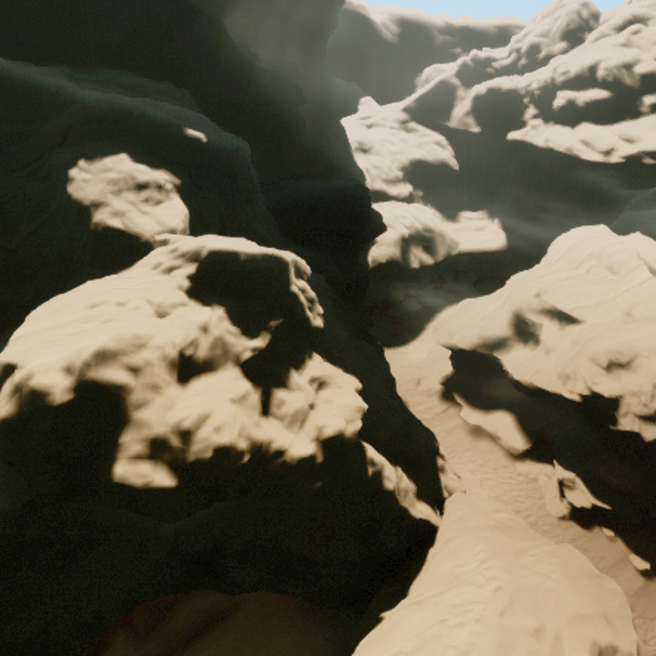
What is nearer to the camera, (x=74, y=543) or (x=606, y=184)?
(x=74, y=543)

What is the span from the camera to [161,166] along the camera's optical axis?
17.1 meters

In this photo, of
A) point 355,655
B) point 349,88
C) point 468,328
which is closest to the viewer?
point 355,655

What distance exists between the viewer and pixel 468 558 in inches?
451

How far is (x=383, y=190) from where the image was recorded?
141ft

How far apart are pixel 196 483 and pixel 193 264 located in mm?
5790

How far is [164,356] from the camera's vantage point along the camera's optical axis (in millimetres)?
10593

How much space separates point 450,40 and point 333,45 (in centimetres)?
2245

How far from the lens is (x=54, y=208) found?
16.7 metres

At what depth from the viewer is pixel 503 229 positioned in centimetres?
4350

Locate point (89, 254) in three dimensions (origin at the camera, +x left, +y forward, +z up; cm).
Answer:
(712, 1544, 226)

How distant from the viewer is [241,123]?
27373 millimetres

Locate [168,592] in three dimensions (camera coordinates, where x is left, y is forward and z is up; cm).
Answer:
(413, 1342, -702)

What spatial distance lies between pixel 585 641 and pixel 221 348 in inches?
424

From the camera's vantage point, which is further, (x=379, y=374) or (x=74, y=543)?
(x=379, y=374)

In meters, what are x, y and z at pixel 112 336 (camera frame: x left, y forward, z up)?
(4.12, 9.86, -0.14)

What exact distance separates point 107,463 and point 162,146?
12899 mm

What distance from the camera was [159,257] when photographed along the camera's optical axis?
45.7 feet

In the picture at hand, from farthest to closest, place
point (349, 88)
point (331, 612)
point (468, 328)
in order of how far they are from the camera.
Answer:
point (349, 88), point (468, 328), point (331, 612)

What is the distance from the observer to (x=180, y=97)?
24.5 m

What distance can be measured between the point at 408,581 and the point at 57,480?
9006mm

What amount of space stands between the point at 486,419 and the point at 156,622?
15966 mm

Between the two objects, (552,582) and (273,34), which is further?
(273,34)
